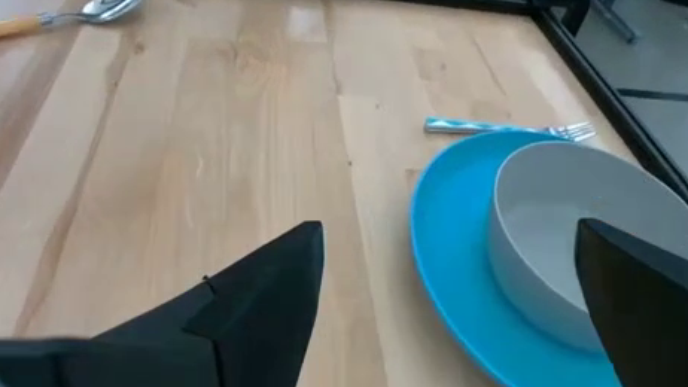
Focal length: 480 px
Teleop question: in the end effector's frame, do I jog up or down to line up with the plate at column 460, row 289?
down
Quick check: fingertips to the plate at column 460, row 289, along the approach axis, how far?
17.1 centimeters
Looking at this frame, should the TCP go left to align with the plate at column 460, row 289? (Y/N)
N
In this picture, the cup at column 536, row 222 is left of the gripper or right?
right
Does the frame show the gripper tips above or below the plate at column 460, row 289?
above
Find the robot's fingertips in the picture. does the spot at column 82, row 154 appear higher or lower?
higher
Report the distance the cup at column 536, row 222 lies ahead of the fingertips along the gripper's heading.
24.4 centimeters
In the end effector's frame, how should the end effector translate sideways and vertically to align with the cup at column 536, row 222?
9.7 centimeters right, then 12.6 centimeters down
